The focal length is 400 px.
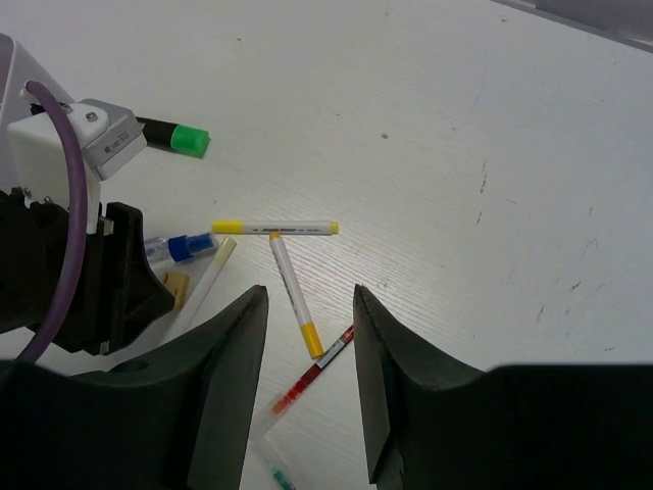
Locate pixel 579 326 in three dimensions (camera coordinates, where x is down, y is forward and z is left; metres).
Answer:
(0.068, 0.359, -0.229)

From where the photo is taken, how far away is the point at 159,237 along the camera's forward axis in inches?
14.58

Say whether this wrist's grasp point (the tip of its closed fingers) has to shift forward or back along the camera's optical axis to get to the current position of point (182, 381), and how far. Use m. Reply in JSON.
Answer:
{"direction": "back", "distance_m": 0.083}

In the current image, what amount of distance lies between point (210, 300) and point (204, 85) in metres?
0.243

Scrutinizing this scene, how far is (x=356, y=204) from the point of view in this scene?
0.398 metres

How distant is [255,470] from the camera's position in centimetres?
33.5

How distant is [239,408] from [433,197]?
0.333 metres

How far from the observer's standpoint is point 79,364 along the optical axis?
0.364 m

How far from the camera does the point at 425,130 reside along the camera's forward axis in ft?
1.373

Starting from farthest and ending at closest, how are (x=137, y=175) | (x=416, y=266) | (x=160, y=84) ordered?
(x=160, y=84)
(x=137, y=175)
(x=416, y=266)

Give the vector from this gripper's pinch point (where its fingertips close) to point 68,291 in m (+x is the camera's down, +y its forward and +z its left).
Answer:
(0.004, 0.051, 0.125)

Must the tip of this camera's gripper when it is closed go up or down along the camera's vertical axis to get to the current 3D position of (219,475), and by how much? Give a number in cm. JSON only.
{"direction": "down", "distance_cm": 3.3}

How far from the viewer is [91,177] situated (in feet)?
0.715

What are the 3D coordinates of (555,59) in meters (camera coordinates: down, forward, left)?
(-0.212, 0.438, -0.254)

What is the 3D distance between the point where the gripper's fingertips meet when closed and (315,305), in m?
0.225

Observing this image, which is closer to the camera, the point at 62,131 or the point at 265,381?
the point at 62,131

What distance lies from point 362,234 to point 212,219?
0.491 ft

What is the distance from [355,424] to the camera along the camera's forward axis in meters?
0.340

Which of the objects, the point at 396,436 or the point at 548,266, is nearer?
the point at 396,436

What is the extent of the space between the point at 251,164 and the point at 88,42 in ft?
0.859

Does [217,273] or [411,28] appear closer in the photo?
[217,273]

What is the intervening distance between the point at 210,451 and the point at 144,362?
0.073 ft

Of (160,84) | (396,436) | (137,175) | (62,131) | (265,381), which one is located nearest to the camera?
(396,436)

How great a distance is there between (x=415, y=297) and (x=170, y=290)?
0.744 feet

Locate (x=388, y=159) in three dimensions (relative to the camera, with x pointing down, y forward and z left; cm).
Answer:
(-9.4, 41.0, -6.3)

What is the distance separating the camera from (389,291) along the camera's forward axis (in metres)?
0.373

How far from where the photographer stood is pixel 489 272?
0.375 metres
